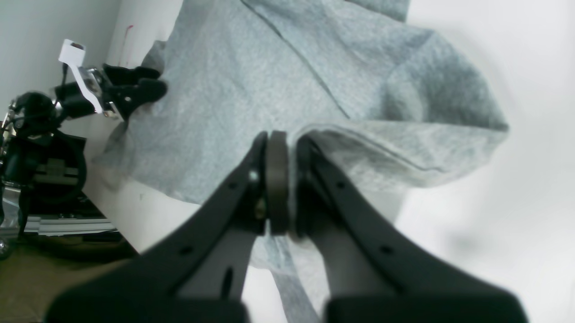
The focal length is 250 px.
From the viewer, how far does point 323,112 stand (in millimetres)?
244

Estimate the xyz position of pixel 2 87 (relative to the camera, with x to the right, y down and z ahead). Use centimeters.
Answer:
(-77.2, -20.2, 64.9)

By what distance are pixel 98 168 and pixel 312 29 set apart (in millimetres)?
640

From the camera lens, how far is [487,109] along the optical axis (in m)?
0.16

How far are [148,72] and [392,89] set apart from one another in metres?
0.45

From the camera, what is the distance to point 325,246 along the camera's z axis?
88 mm

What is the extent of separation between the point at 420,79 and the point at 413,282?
0.594ft

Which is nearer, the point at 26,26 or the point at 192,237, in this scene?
the point at 192,237

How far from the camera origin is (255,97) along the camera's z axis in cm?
30.8

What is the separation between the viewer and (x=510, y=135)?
170 mm

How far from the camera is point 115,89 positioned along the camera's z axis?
414mm

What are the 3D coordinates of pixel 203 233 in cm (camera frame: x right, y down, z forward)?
(-2.2, 1.8, 6.3)

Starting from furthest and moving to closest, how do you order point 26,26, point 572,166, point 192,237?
point 26,26 → point 572,166 → point 192,237

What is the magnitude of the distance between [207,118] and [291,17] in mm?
181

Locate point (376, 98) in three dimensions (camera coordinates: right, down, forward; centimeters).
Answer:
(7.6, -5.5, 21.2)

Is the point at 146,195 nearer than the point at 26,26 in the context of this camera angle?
Yes

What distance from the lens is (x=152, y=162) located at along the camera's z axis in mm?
441

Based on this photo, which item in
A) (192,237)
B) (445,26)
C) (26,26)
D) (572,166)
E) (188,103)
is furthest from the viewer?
(26,26)

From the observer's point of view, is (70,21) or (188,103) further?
(70,21)

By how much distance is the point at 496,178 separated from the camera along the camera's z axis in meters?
0.17

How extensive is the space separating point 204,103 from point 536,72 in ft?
1.20

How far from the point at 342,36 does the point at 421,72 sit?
0.09 meters

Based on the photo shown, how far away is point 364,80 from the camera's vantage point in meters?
0.22
